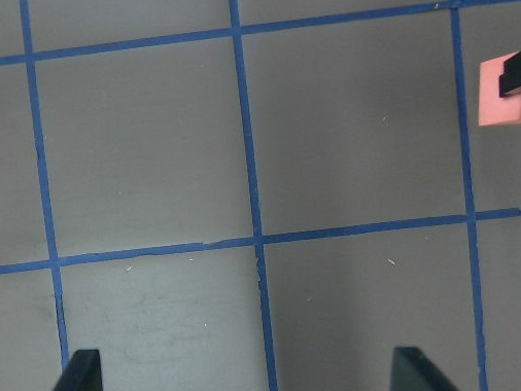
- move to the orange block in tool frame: right 22.9 centimeters; up 9.5 centimeters; forward 28.4 centimeters
